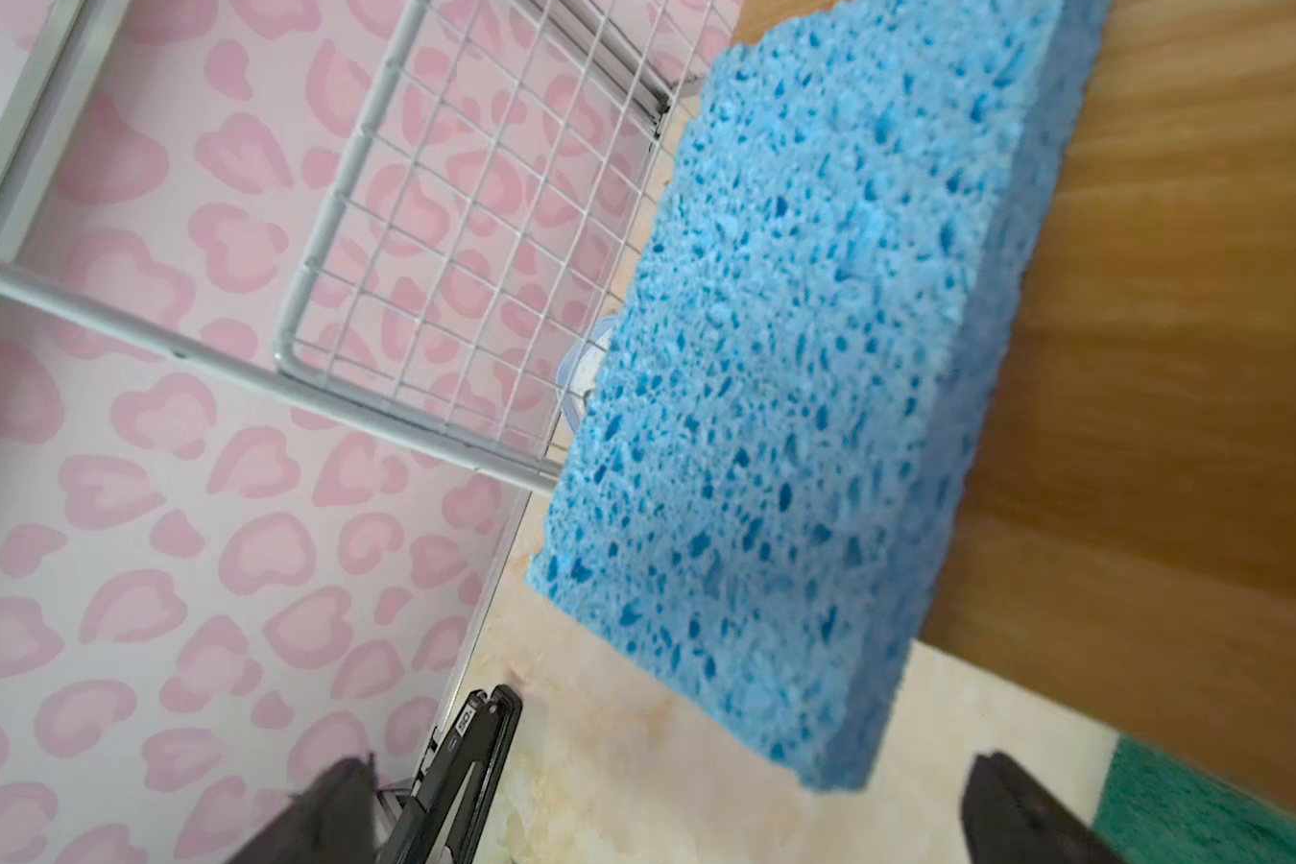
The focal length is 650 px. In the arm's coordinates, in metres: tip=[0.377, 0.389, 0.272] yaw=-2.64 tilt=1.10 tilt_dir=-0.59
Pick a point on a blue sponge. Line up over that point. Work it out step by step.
Blue sponge: at (778, 440)
Spot straight below the gripper: (1093, 775)
Error right in the picture ≈ 0.021 m (as if seen from straight overhead; perspective puts the point's pixel left of the landing spot)
Error up in the picture ≈ 0.048 m
Picture right, in the arm's axes = (cos(yaw), sin(yaw)) = (cos(-2.64), sin(-2.64)) = (-0.877, -0.481)
Picture up, in the arm's axes = (-sin(yaw), cos(yaw)) = (0.481, -0.877)
Move = error right × picture right + error up × picture up = 0.021 × (-0.877, -0.481) + 0.048 × (0.481, -0.877) = (0.005, -0.052) m
New position = tip + move = (0.377, 0.389) + (0.005, -0.052) = (0.382, 0.337) m
Length of the move = √(0.005² + (-0.052)²) = 0.052 m
Lined up before moving (within 0.02 m)? 0.052 ≥ 0.02, so no
